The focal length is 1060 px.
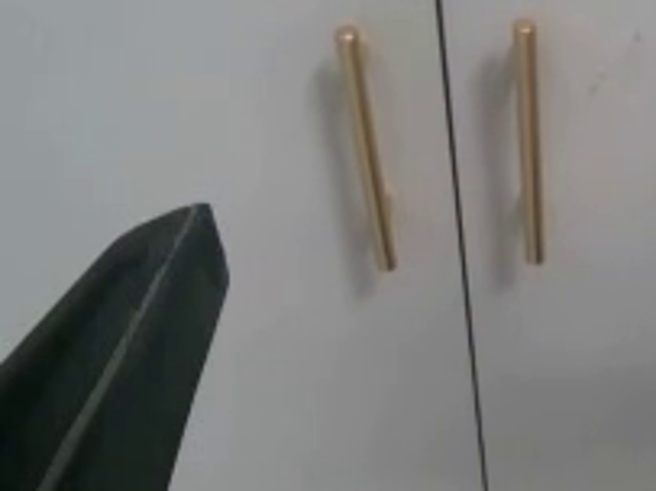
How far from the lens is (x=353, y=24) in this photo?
48.4cm

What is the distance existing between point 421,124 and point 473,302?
0.130 m

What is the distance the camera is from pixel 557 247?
1.867 feet

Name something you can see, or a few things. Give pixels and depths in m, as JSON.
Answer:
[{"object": "cabinet doors", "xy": [434, 172], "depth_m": 0.540}]

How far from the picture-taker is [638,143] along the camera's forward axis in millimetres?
517

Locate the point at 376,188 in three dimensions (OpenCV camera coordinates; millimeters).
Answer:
(25, -27, 509)

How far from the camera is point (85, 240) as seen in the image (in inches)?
23.06

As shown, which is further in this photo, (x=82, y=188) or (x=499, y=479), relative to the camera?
(x=499, y=479)

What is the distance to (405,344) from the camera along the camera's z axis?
2.065 feet

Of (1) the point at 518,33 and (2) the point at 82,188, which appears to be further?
(2) the point at 82,188

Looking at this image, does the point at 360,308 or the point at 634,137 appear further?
the point at 360,308

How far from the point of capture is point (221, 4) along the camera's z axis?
48.3cm

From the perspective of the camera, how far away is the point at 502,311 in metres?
0.605

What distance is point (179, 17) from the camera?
0.489 metres

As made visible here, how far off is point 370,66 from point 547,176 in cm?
11.1

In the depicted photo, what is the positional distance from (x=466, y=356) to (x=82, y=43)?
0.926 ft

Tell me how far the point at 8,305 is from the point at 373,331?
20.2 cm

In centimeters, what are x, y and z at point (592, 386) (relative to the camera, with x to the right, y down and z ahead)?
(16.8, 8.9, 64.7)
